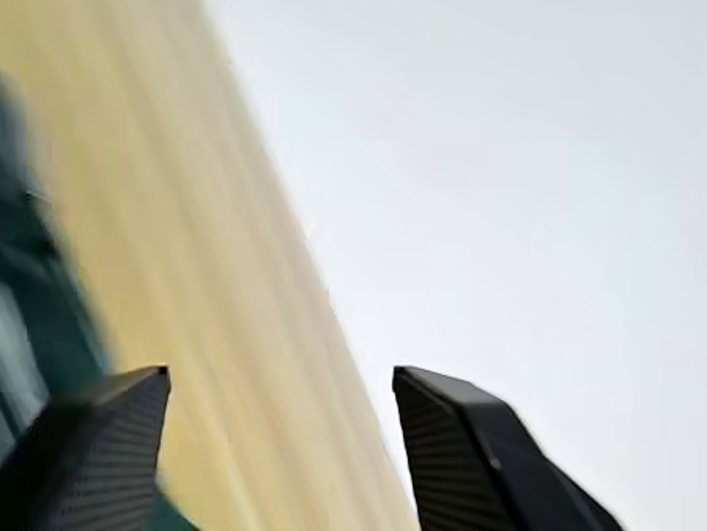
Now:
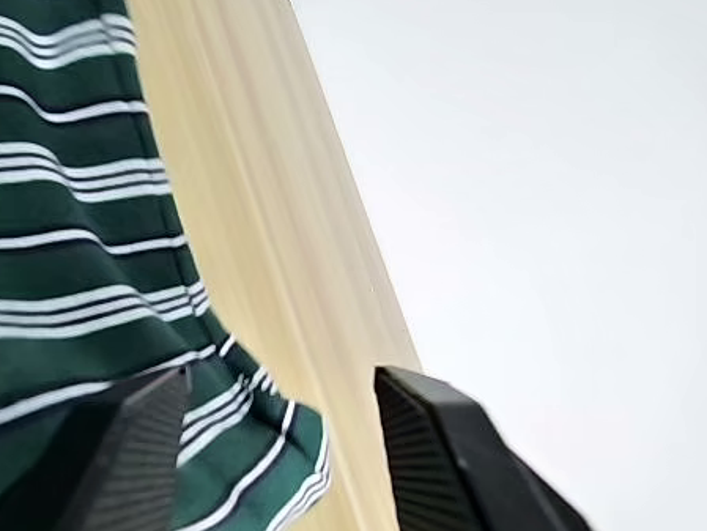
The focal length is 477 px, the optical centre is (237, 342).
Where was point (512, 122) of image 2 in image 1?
[430, 143]
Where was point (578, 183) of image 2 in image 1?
[500, 210]
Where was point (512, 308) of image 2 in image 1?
[440, 343]
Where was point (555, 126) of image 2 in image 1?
[474, 148]
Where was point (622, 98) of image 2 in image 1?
[543, 117]
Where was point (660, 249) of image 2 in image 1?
[585, 279]
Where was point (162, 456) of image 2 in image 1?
on the gripper
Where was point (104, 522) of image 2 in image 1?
on the gripper
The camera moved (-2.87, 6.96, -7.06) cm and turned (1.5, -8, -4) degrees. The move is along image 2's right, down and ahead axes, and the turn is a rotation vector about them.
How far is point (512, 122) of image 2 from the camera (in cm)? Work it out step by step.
Same point in image 1: (430, 143)
Lens distortion: small
Corrected for the turn = (430, 143) rotated by (-1.5, 8, 4) degrees = (524, 161)
Shift in y = 161 − 122 = 39 px
Pixels from centre = 161 − 342 = -181 px
Depth = (focal length × move down − pixels from centre × move ahead) ÷ shift = (477 × 6.96 − (-181) × (-7.06)) ÷ 39 = (3319.92 − 1277.86) ÷ 39 = 2042.06 ÷ 39 = 52.4 cm
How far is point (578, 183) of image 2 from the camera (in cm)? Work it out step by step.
Same point in image 1: (500, 210)
Lens distortion: small
Corrected for the turn = (500, 210) rotated by (-1.5, 8, 4) degrees = (602, 234)
Shift in y = 234 − 183 = 51 px
Pixels from centre = 234 − 342 = -108 px
Depth = (focal length × move down − pixels from centre × move ahead) ÷ shift = (477 × 6.96 − (-108) × (-7.06)) ÷ 51 = (3319.92 − 762.48) ÷ 51 = 2557.44 ÷ 51 = 50.1 cm
